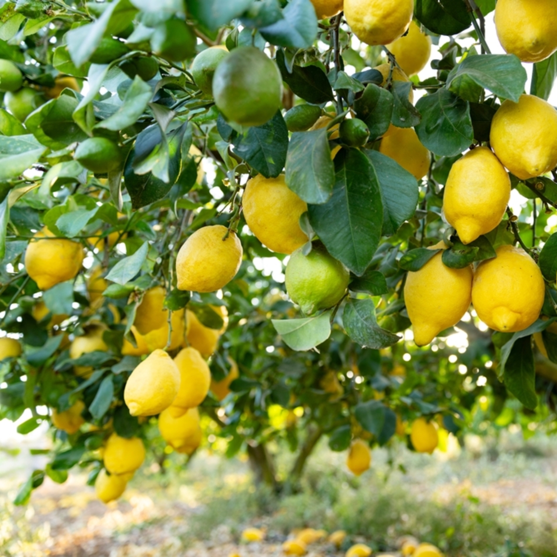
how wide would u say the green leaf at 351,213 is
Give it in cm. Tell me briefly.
Measured across, the green leaf at 351,213 comes to 6.4 centimetres.

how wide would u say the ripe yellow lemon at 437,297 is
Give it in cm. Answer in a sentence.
Measured across, the ripe yellow lemon at 437,297 comes to 6.8 centimetres.

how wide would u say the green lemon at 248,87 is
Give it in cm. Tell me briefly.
Measured across, the green lemon at 248,87 comes to 6.0 centimetres.

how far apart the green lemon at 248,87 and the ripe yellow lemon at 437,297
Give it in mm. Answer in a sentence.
The real-world distance between the green lemon at 248,87 and the ripe yellow lemon at 437,297 is approximately 322 millimetres.

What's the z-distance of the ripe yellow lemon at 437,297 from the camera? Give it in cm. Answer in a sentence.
The ripe yellow lemon at 437,297 lies at roughly 81.8 centimetres from the camera.

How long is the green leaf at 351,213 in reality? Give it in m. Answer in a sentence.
In real life, the green leaf at 351,213 is about 0.104 metres long.

